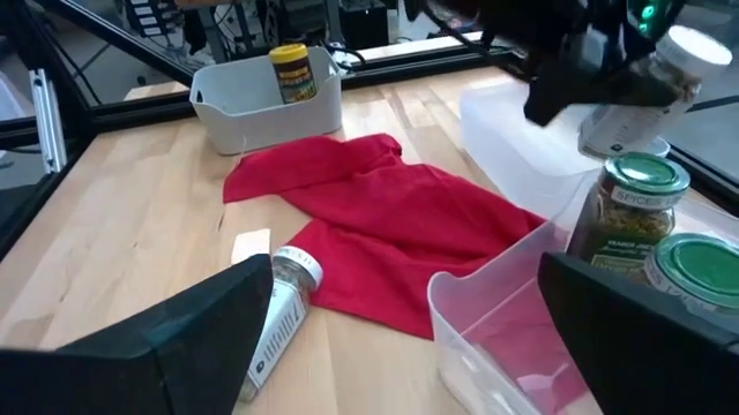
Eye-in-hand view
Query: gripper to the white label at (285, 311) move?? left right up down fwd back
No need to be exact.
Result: Move 3 inches to the left, 4 inches down and 5 inches forward.
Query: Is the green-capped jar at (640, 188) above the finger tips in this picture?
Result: Yes.
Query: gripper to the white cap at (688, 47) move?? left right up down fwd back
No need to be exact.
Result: Move 7 inches to the right, 3 inches up and 6 inches forward.
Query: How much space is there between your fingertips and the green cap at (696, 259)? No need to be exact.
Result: The fingertips are 6 inches from the green cap at (696, 259).
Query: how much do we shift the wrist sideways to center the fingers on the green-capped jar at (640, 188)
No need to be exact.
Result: Looks like 6 inches to the right.
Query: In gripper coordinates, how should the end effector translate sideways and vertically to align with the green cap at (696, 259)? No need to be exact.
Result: To line the gripper up with the green cap at (696, 259) in its own frame, it should move 6 inches to the right and 1 inch down.
